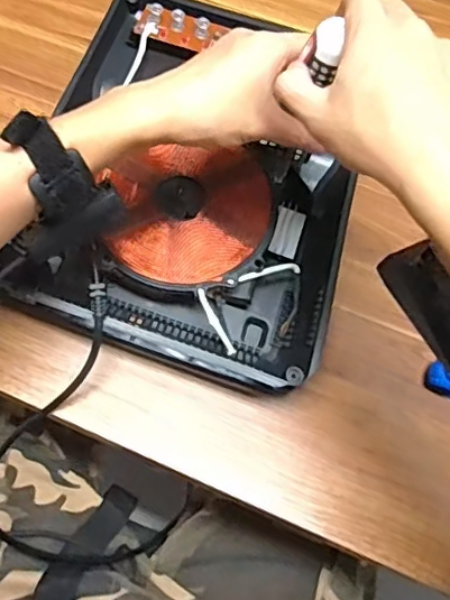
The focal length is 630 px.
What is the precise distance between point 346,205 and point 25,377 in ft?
0.969

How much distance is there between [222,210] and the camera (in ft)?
1.690

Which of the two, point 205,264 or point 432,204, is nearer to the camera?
point 432,204

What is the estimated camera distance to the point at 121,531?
68.4 centimetres

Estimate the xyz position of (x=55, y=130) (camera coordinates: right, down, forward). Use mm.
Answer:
(-99, -99, 350)

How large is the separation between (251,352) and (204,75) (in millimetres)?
236

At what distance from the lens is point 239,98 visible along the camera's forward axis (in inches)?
15.12

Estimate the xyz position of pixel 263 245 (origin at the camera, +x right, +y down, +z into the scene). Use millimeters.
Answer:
(31, -45, 513)

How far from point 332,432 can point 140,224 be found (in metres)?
0.223

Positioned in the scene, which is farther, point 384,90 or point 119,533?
point 119,533

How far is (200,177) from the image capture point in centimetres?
52.2

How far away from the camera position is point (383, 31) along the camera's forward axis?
0.328m

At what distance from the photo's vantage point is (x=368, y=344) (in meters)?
0.555

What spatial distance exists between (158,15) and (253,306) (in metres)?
0.294

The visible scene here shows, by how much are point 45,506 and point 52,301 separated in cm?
27.1

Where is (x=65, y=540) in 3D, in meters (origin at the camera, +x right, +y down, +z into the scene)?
(-0.159, 0.232, 0.656)

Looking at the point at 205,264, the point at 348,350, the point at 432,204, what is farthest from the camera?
the point at 348,350

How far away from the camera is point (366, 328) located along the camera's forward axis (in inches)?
21.88

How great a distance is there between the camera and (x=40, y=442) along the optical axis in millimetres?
667

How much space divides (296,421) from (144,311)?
14.9 centimetres

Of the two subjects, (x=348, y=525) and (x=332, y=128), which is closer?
(x=332, y=128)

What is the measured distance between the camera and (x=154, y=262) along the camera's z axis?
495 millimetres

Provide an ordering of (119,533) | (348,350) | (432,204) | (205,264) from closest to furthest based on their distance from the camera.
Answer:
(432,204), (205,264), (348,350), (119,533)
